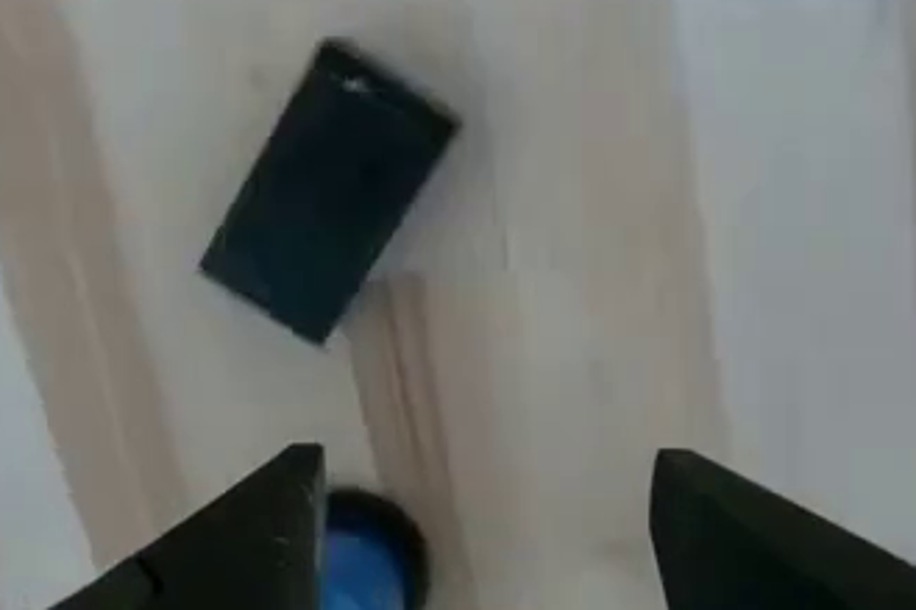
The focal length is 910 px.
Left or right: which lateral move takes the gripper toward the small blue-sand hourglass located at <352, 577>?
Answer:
Left.
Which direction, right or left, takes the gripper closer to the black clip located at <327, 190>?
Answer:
Left.
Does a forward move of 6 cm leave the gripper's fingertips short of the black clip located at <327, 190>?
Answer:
Yes.
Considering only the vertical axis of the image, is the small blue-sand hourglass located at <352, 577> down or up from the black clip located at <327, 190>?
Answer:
Down.
